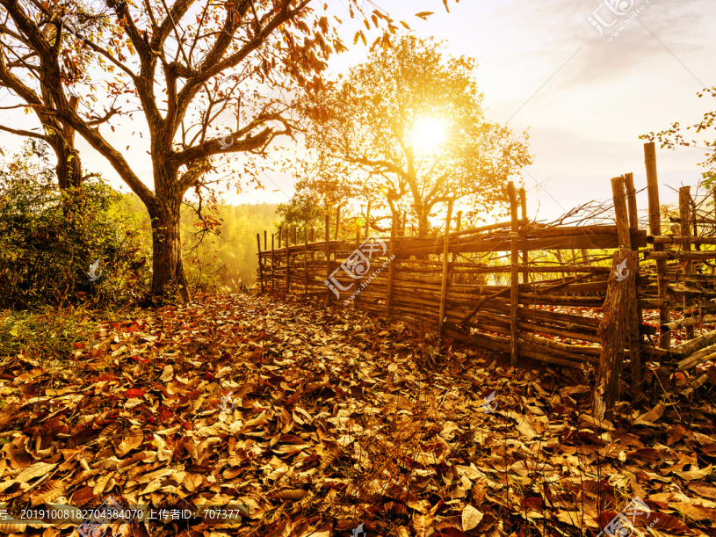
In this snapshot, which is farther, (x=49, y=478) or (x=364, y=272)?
(x=364, y=272)

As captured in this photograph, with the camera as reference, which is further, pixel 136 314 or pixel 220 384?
pixel 136 314

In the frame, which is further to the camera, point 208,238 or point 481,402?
point 208,238

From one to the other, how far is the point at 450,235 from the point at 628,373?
256 cm

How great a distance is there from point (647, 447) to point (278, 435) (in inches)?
107

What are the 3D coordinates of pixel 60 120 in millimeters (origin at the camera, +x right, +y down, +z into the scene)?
(-6763, -3348, 7019)

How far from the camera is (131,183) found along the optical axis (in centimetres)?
610

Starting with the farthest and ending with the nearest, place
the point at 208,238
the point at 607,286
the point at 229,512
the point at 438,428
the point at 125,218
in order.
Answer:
the point at 208,238 → the point at 125,218 → the point at 607,286 → the point at 438,428 → the point at 229,512

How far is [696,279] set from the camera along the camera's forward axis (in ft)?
11.6

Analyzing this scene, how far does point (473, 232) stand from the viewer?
4.29 metres

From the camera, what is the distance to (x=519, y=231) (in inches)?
144

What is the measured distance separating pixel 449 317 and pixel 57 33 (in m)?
7.54

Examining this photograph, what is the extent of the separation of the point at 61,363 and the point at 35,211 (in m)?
3.71

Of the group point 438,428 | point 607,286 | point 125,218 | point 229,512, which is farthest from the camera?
point 125,218

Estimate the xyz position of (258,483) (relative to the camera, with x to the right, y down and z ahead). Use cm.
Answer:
(-59, 129, 183)

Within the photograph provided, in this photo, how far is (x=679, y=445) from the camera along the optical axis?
2.31 metres

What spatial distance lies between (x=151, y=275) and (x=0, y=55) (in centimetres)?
450

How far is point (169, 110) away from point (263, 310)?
15.4 ft

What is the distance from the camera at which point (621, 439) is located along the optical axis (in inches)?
92.7

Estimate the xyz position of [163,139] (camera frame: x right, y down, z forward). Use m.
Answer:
(-4.01, -2.67, 6.38)

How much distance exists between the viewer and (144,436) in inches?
82.3

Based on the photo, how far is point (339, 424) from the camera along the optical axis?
255 centimetres

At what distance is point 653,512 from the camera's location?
156 cm
